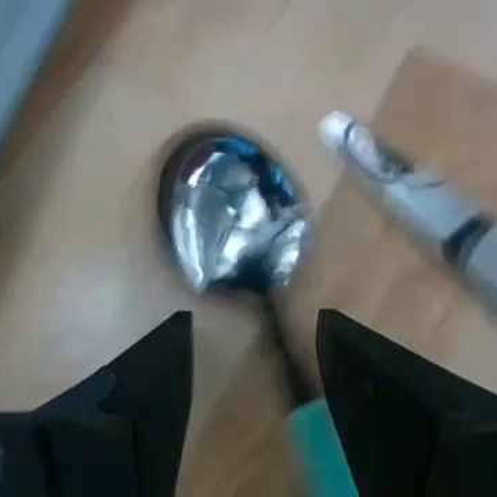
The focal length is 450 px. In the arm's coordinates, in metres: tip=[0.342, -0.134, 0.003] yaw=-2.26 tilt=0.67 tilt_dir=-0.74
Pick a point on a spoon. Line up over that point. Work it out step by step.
Spoon: at (229, 227)
Spot straight below the gripper: (253, 339)
Offset right in the picture: about -0.007 m
Offset up in the picture: about 0.029 m
Picture right, in the arm's axes = (cos(yaw), sin(yaw)) = (cos(-2.26), sin(-2.26)) = (-0.636, -0.772)
Picture up, in the arm's axes = (-sin(yaw), cos(yaw)) = (0.772, -0.636)
Move = offset right * picture right + offset up * picture up = -0.007 * (-0.636, -0.772) + 0.029 * (0.772, -0.636) = (0.027, -0.013) m
Goal = tip + move = (0.342, -0.134) + (0.027, -0.013) = (0.369, -0.147) m
Distance to move = sqrt(0.027^2 + (-0.013)^2) = 0.030 m
Lined up already (within 0.02 m)? 0.030 >= 0.02, so no
